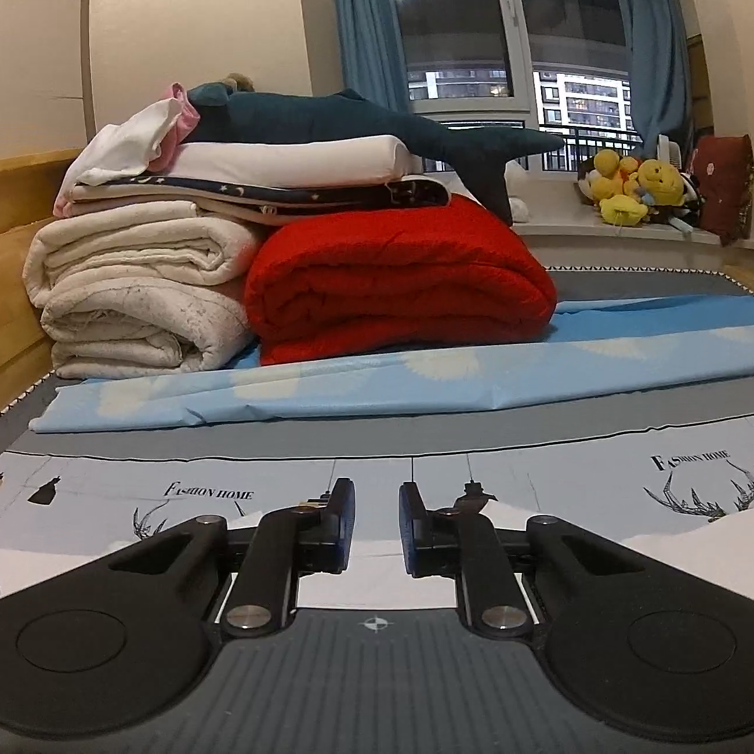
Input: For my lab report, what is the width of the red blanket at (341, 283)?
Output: Around 24.3 centimetres across.
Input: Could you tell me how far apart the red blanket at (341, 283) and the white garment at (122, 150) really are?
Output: They're about 58.7 centimetres apart.
